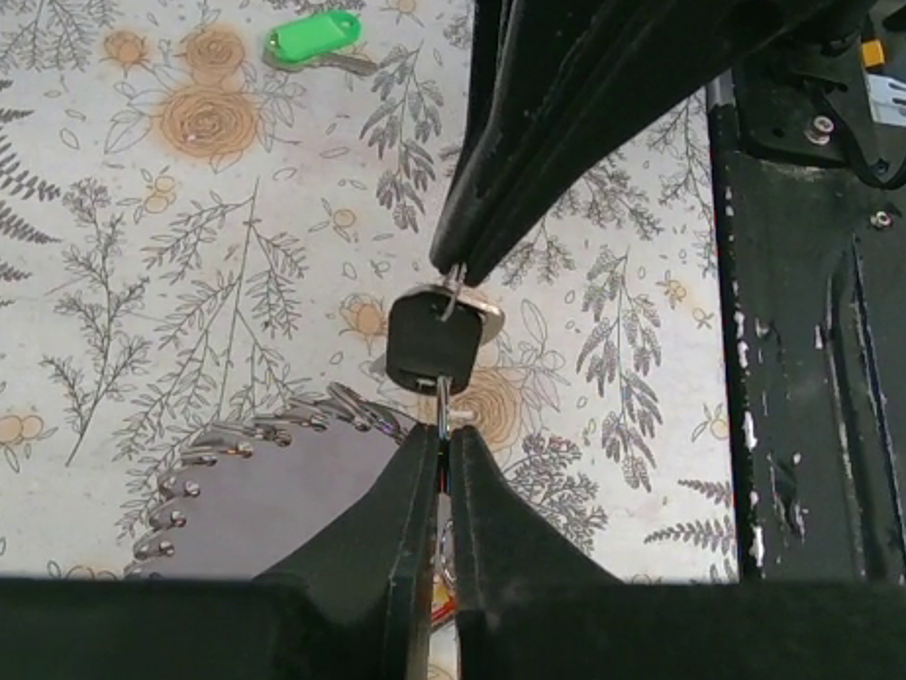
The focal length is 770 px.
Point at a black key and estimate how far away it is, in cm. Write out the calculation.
Location: (430, 345)
Edges: (424, 393), (441, 287)
Span in the image = sqrt((441 - 424)^2 + (393 - 287)^2) = 107 px
Physical span ≈ 2.5 cm
Depth = focal length * physical span / span in the image = 770 * 2.5 / 107 = 18.0 cm
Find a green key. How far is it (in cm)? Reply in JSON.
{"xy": [304, 40], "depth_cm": 35.4}
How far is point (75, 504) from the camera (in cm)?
25.7
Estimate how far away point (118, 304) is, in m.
0.290
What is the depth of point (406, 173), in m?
0.337
